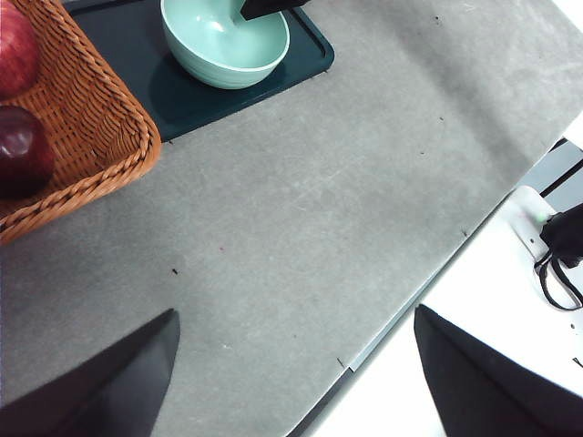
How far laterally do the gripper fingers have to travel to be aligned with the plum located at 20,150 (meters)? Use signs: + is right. -0.18
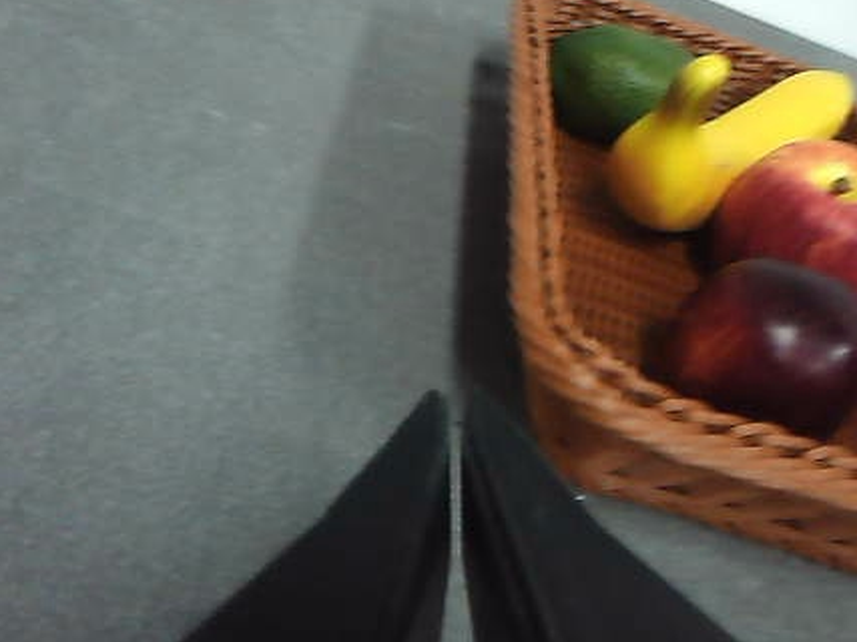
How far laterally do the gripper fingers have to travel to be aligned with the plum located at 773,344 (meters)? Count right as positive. +0.10
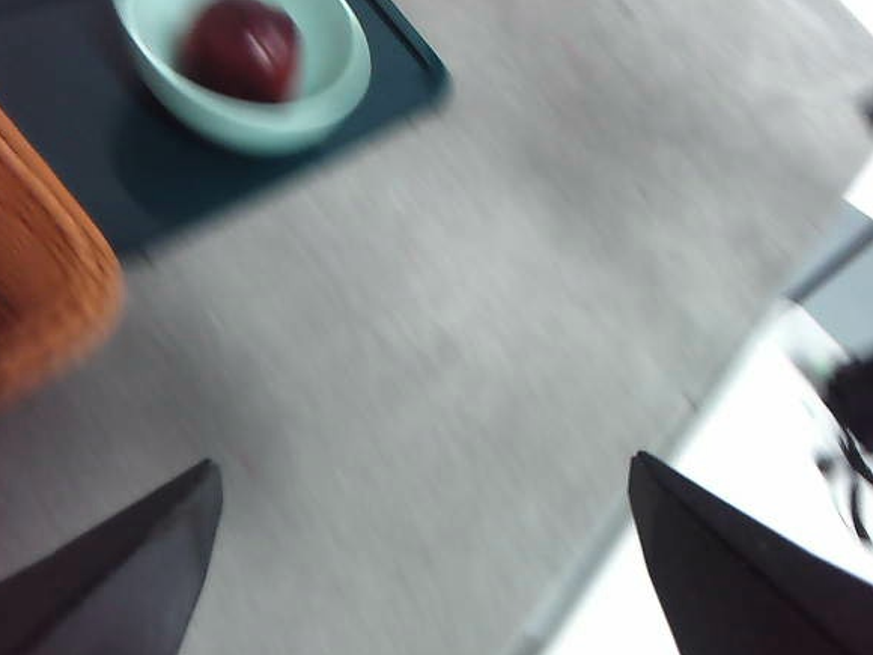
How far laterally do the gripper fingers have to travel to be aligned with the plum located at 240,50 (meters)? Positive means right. -0.10
